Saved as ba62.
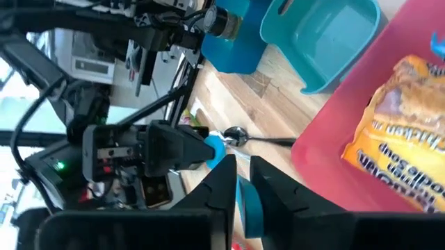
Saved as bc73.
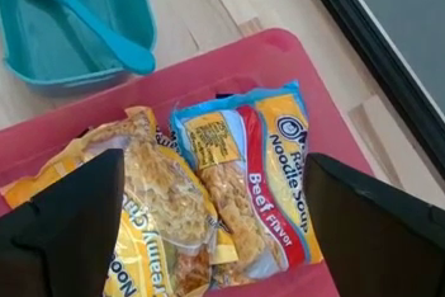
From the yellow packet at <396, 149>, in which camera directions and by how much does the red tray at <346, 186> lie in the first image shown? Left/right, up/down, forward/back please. left 0.9cm, down 4.6cm, forward 5.8cm
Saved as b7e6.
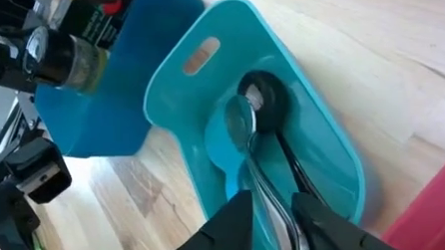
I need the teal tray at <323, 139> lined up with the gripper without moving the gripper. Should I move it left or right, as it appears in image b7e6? left
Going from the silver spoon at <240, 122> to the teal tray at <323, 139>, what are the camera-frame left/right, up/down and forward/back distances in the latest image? right 5.0cm, down 1.1cm, back 1.4cm
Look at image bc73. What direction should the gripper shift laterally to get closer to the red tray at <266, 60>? right
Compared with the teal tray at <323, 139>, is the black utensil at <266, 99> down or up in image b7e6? up
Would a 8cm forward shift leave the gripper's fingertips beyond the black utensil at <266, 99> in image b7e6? no
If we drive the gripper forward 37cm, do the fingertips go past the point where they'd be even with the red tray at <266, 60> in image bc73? yes
